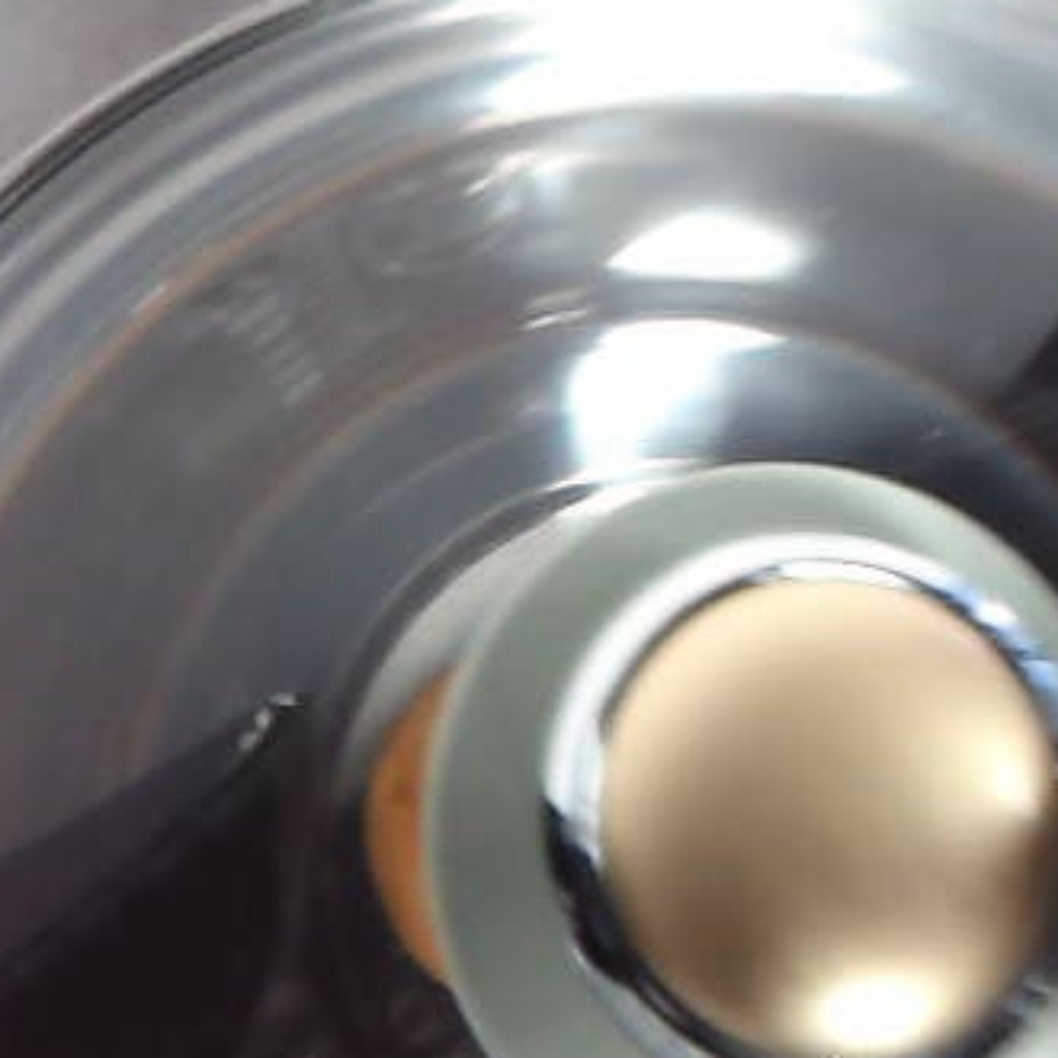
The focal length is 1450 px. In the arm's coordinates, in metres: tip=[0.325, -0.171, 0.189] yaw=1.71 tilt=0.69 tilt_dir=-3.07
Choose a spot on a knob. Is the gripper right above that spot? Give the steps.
Knob: at (825, 815)
Going straight down, the gripper lands at: (712, 731)
Error right in the image ≈ 0.008 m
Error up in the image ≈ -0.009 m
Image right, in the arm's axes = (cos(yaw), sin(yaw)) = (cos(1.71), sin(1.71)) = (-0.139, 0.990)
Image up, in the arm's axes = (-sin(yaw), cos(yaw)) = (-0.990, -0.139)
Move = error right * image right + error up * image up = 0.008 * (-0.139, 0.990) + (-0.009) * (-0.990, -0.139) = (0.008, 0.009) m
New position = tip + move = (0.325, -0.171) + (0.008, 0.009) = (0.333, -0.162) m
Length of the move = sqrt(0.008^2 + 0.009^2) = 0.012 m
Lined up (within 0.02 m)? 0.012 < 0.02, so yes
